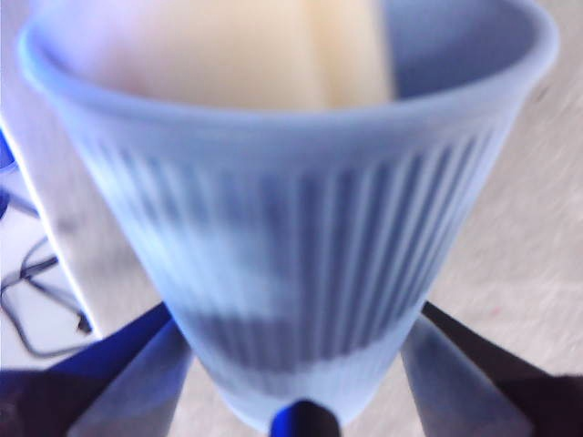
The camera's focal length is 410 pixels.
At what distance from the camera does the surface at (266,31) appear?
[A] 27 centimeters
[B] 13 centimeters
B
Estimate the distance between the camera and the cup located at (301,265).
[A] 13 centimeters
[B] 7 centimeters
B
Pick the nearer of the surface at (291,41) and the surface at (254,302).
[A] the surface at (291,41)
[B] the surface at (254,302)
B
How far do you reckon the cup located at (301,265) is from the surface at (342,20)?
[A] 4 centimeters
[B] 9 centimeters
B
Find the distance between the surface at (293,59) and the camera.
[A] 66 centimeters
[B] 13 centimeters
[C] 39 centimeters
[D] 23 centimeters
B
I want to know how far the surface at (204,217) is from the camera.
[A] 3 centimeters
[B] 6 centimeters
B
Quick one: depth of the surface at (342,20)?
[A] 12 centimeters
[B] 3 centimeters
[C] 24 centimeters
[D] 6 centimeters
A
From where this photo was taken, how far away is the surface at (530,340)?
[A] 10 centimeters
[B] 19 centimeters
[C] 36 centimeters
C
